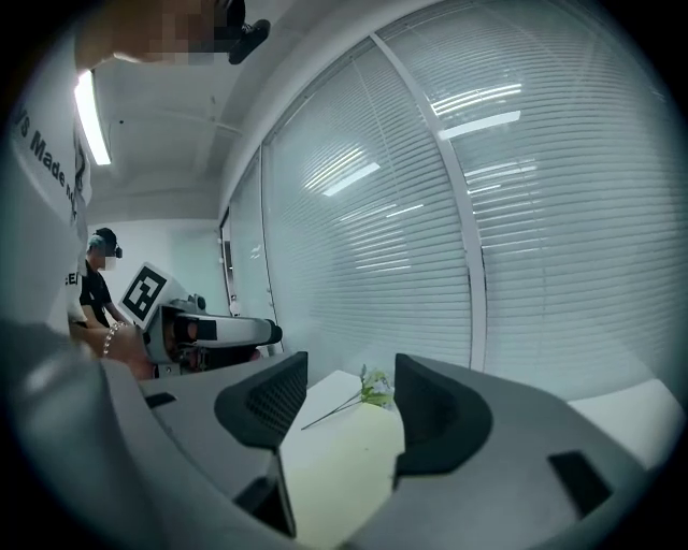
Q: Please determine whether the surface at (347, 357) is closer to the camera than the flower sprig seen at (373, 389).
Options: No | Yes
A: No
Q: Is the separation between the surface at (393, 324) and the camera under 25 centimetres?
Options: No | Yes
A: No
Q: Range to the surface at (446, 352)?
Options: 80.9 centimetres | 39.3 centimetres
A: 39.3 centimetres
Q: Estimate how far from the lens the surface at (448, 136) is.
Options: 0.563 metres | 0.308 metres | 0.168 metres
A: 0.308 metres
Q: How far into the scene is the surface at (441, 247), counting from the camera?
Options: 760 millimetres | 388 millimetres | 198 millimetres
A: 388 millimetres
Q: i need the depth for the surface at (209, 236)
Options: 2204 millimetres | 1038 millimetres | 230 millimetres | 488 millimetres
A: 2204 millimetres
